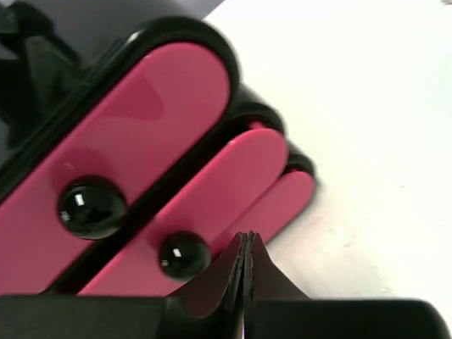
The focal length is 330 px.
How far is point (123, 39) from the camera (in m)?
0.135
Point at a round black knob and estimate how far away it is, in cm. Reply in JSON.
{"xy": [93, 207], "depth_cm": 15.0}
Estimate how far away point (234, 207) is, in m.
0.214
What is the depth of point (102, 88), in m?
0.137
